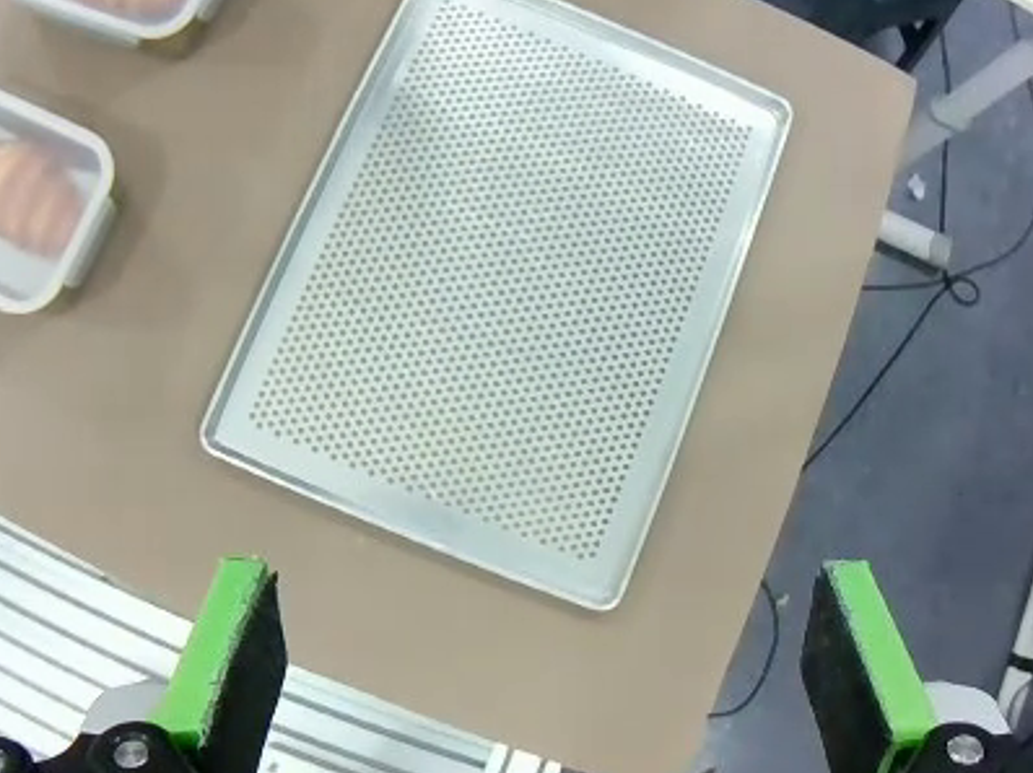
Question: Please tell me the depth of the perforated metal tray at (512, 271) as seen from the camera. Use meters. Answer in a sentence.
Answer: The depth of the perforated metal tray at (512, 271) is 0.659 m.

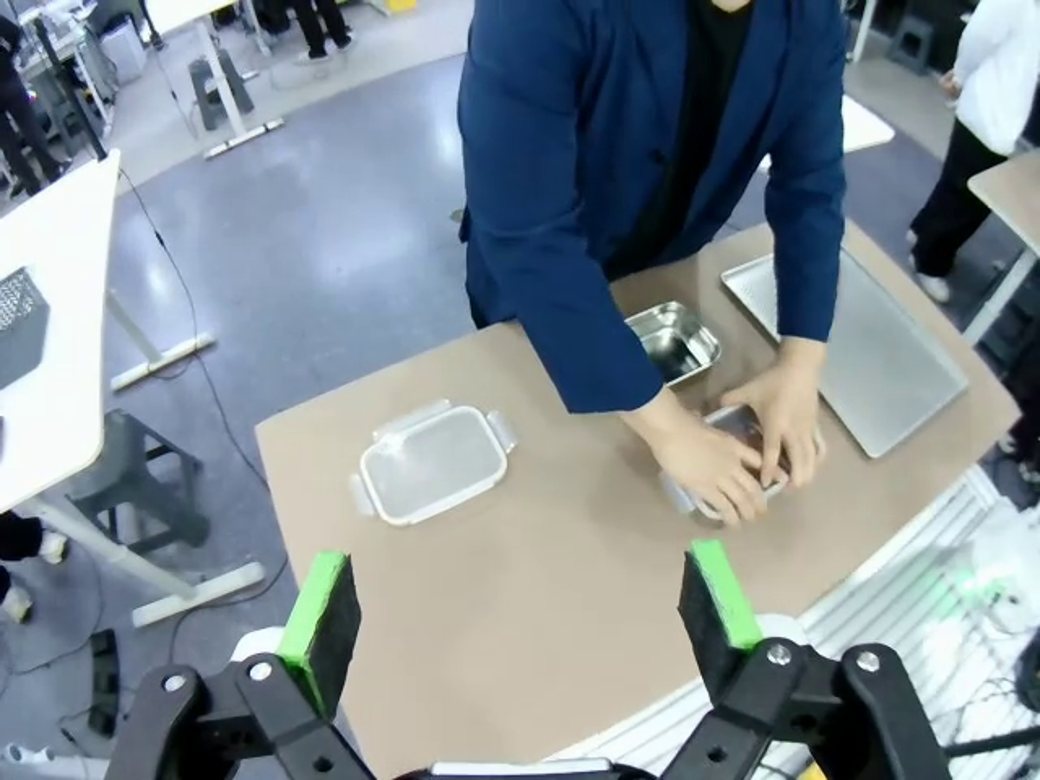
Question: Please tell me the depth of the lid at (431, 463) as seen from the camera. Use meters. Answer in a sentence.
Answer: The depth of the lid at (431, 463) is 0.796 m.

